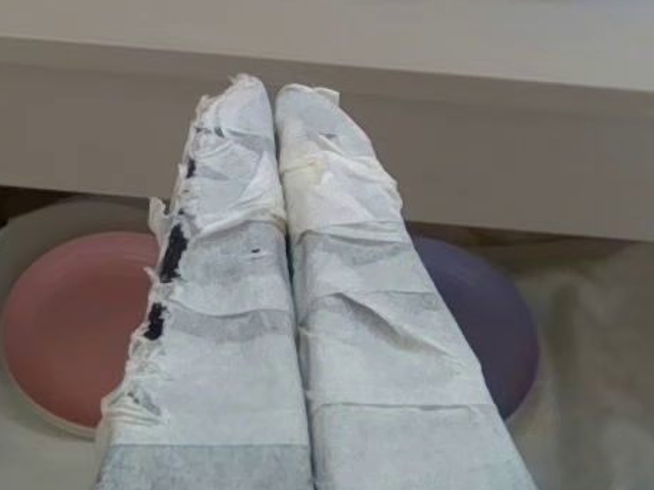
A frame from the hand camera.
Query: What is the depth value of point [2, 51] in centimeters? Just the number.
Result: 36.5
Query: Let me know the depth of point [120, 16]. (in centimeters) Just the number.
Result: 37.3
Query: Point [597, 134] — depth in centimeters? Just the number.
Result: 41.2
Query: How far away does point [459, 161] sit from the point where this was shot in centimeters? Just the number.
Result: 42.1
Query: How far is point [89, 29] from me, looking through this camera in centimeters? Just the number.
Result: 36.8
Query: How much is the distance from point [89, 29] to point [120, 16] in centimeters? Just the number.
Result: 1.4
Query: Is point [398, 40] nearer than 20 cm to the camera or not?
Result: no
